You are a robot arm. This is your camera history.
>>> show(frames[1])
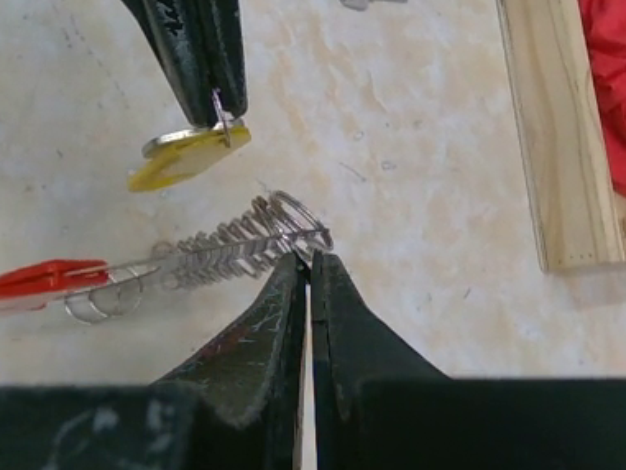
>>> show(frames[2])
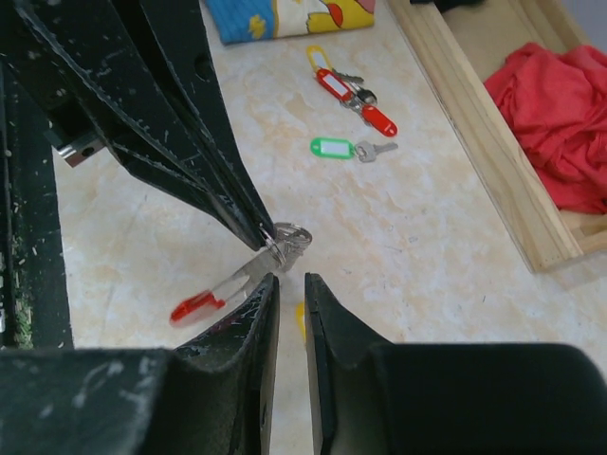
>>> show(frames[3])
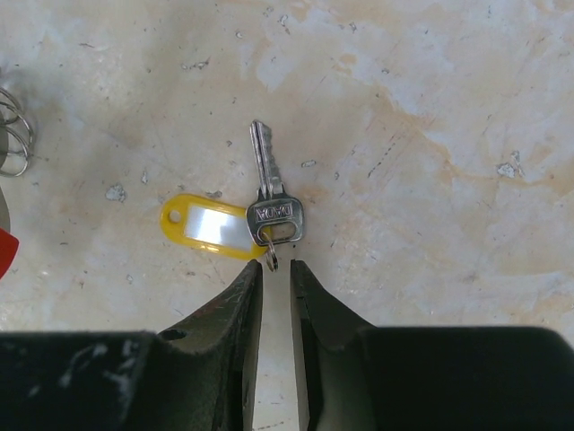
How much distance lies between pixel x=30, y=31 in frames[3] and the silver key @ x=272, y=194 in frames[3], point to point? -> 119 millimeters
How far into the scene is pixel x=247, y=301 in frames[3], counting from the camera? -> 97 millimeters
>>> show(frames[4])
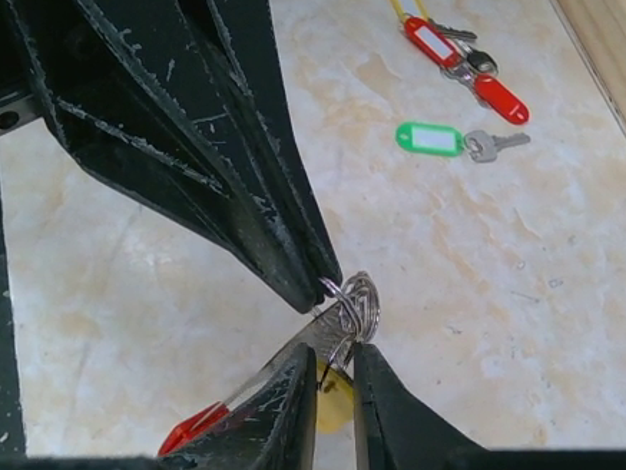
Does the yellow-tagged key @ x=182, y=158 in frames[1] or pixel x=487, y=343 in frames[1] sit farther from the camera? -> pixel x=487, y=343 in frames[1]
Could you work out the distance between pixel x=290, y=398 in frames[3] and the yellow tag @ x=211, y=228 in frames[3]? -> 90 millimeters
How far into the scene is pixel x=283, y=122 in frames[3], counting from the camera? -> 148 millimeters
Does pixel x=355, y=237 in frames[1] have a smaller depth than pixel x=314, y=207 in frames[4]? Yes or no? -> no
